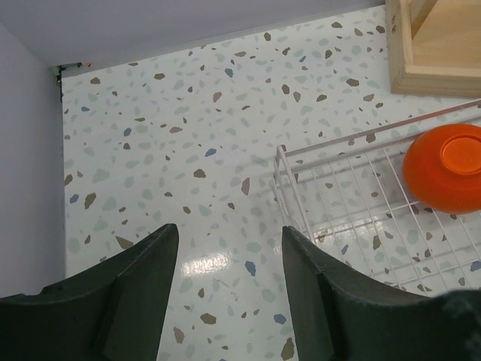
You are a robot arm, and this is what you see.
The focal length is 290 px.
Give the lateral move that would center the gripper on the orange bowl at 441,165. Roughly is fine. right 23 centimeters
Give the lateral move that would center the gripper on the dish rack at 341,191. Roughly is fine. right 15 centimeters
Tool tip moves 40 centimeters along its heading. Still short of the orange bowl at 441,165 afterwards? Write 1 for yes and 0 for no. 0
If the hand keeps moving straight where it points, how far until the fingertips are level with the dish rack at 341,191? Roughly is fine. 19 centimeters
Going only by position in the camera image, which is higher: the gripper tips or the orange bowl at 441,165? the orange bowl at 441,165
